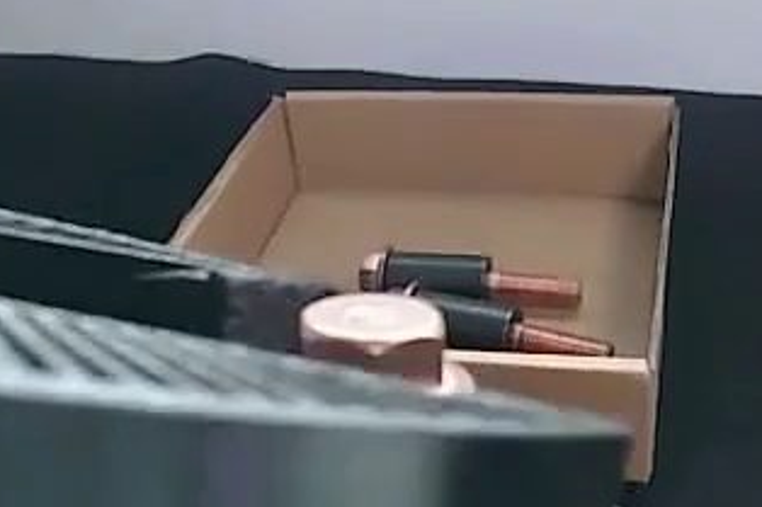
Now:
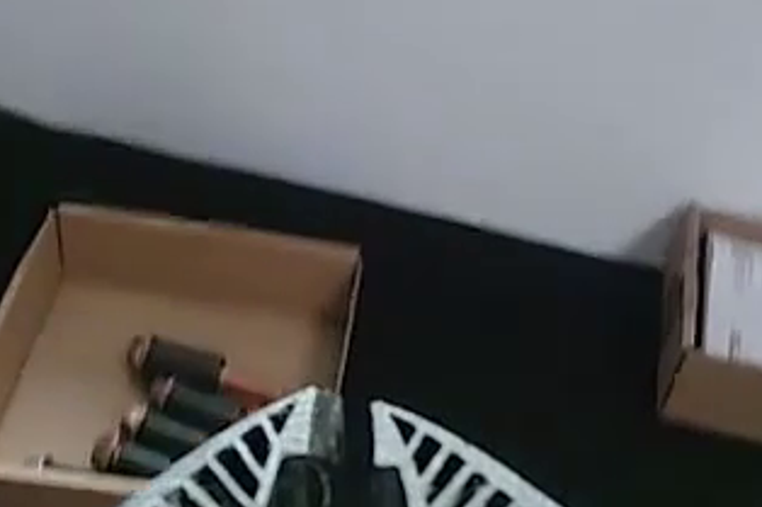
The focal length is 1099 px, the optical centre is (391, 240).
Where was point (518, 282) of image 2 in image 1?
out of view
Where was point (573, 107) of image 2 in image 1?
out of view
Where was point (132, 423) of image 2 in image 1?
hidden
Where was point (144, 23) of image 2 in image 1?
out of view
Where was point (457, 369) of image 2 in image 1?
out of view
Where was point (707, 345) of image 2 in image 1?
out of view
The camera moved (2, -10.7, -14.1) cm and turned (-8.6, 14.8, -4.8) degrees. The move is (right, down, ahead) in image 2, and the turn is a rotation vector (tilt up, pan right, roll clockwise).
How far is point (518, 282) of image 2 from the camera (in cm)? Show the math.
In image 1: out of view, so can't triangulate
Depth ≈ 57.9 cm
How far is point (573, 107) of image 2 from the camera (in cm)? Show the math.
In image 1: out of view, so can't triangulate
Depth ≈ 57.6 cm
